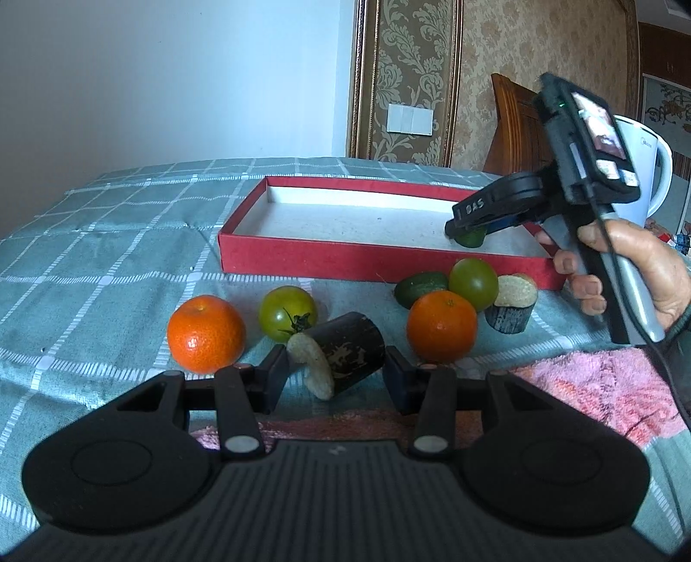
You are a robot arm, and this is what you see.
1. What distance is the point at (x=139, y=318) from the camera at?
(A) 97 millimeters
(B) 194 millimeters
B
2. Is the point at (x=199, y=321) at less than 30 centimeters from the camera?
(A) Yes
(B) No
A
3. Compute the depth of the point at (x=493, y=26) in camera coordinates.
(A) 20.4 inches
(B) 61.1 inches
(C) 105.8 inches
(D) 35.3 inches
D
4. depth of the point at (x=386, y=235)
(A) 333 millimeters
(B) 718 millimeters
A
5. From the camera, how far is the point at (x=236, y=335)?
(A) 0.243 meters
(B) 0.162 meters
B
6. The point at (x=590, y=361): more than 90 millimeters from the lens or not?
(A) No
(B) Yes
B
